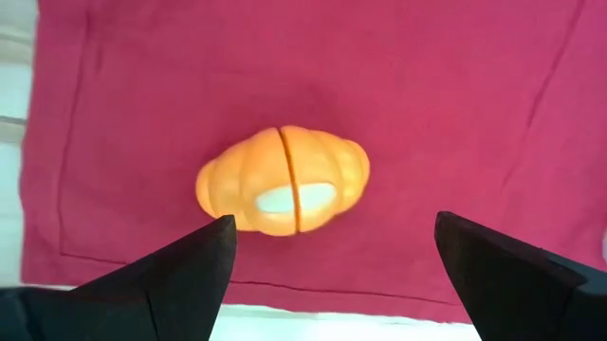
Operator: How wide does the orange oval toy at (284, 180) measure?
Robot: around 4.3 centimetres
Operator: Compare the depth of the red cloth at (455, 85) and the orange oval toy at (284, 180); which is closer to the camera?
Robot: the orange oval toy
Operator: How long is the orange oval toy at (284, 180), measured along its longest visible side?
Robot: around 6.9 centimetres
